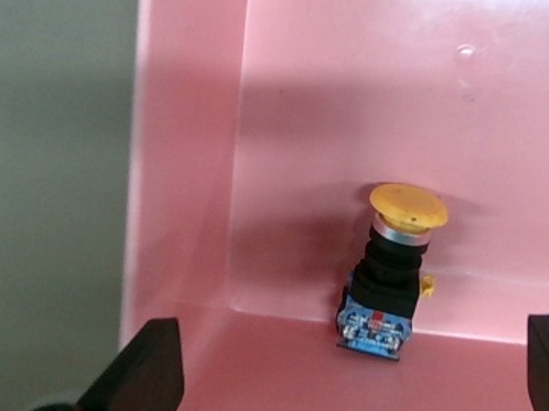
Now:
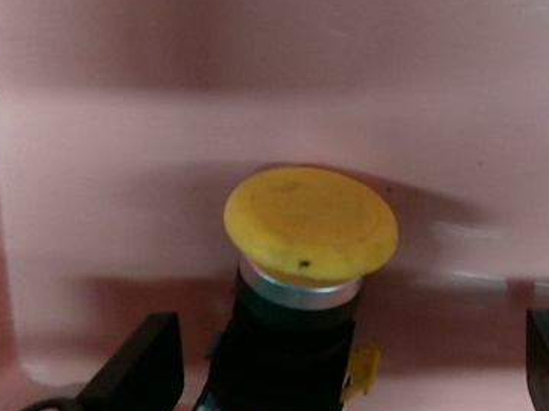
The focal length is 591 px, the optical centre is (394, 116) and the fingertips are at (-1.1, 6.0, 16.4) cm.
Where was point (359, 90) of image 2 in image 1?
[428, 146]
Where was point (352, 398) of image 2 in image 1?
[422, 298]
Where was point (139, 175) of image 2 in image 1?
[309, 189]
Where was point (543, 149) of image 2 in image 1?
[513, 176]
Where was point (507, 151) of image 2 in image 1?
[496, 177]
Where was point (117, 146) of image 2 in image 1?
[300, 173]
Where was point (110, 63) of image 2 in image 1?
[303, 129]
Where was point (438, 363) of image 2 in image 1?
[460, 293]
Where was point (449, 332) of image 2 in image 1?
[467, 275]
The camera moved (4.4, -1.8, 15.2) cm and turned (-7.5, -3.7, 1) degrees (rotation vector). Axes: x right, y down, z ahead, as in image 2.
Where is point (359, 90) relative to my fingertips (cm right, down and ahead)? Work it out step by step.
Same point in image 1: (428, 146)
Lens distortion: small
Without the rotation = (428, 146) rotated by (7.5, 3.7, -1) degrees = (466, 67)
Parallax in x = 466 - 359 = 107 px
Pixels from centre = 466 - 394 = 72 px
Depth = (focal length * move right - pixels from centre * move ahead) / parallax = (591 * 4.4 - 72 * 15.2) / 107 = (2600.4 - 1094.4) / 107 = 1506 / 107 = 14.1 cm
Right of the camera = (x - centre x) * depth / focal length = (359 - 394) * 14.1 / 591 = -0.8 cm
Down from the camera = (y - centre y) * depth / focal length = (90 - 116) * 14.1 / 591 = -0.6 cm
Offset = (right, down, depth) - fingertips = (-0.8, -0.6, 14.1) - (-1.1, 6.0, 16.4) = (0.3, -6.6, -2.3) cm
Would the fingertips close on that exact spot? no
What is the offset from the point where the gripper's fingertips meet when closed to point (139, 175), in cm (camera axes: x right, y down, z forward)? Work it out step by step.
Same point in image 1: (309, 189)
Lens distortion: small
Without the rotation = (309, 189) rotated by (7.5, 3.7, -1) degrees = (349, 112)
Parallax in x = 349 - 139 = 210 px
Pixels from centre = 349 - 394 = -45 px
Depth = (focal length * move right - pixels from centre * move ahead) / parallax = (591 * 4.4 - (-45) * 15.2) / 210 = (2600.4 - (-684)) / 210 = 3284.4 / 210 = 15.6 cm
Right of the camera = (x - centre x) * depth / focal length = (139 - 394) * 15.6 / 591 = -6.7 cm
Down from the camera = (y - centre y) * depth / focal length = (175 - 116) * 15.6 / 591 = 1.6 cm
Offset = (right, down, depth) - fingertips = (-6.7, 1.6, 15.6) - (-1.1, 6.0, 16.4) = (-5.6, -4.4, -0.8) cm
Would the fingertips close on that exact spot? no
